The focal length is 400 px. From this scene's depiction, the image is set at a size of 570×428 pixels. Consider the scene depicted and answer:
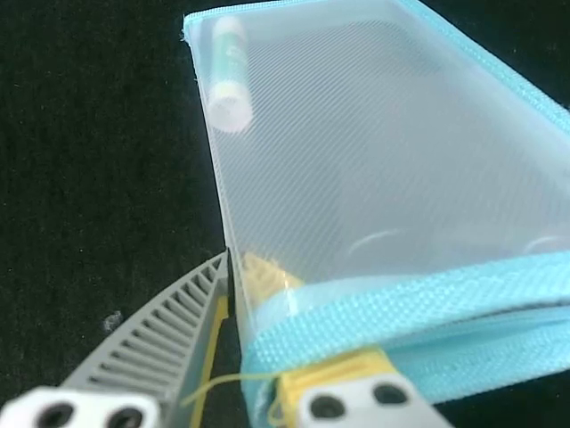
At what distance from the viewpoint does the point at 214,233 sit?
28.7 centimetres

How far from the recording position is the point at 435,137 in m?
0.23

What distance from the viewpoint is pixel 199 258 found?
0.28m

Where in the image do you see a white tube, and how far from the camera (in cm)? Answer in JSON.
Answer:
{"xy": [228, 74], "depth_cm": 26.9}

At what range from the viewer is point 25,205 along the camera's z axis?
285mm

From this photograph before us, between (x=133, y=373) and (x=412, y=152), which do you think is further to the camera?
(x=412, y=152)

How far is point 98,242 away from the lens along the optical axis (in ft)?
0.93

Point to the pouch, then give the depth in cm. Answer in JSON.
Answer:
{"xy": [375, 170], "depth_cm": 21.5}

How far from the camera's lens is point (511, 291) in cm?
9.7

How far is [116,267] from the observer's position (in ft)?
0.92

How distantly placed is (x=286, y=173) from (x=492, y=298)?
0.458 ft

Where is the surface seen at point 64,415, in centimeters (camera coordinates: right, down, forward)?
(-3.9, 3.6, 7.1)

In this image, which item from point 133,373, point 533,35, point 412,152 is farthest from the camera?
point 533,35

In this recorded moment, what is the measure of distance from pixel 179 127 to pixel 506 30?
0.26 metres

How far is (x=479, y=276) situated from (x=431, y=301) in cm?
1.5

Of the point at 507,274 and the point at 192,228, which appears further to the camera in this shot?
the point at 192,228

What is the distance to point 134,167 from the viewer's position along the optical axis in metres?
0.29

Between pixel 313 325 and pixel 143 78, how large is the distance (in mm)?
266

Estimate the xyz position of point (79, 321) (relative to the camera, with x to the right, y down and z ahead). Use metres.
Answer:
(-0.141, 0.074, 0.277)
